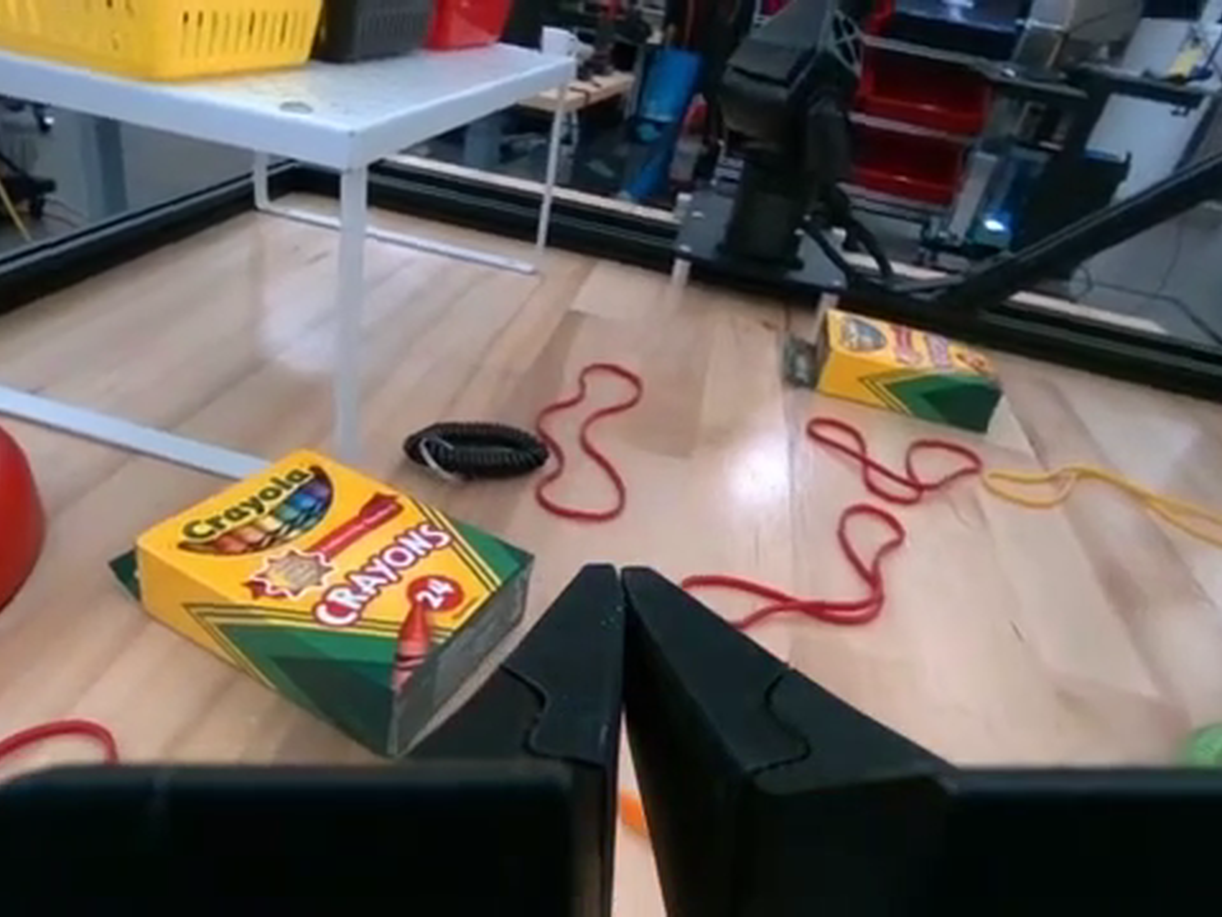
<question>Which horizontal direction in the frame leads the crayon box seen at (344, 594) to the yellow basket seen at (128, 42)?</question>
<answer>left</answer>
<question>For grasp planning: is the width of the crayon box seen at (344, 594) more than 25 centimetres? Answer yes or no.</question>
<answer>no</answer>
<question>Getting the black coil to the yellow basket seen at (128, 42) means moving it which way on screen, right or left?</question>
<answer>left</answer>
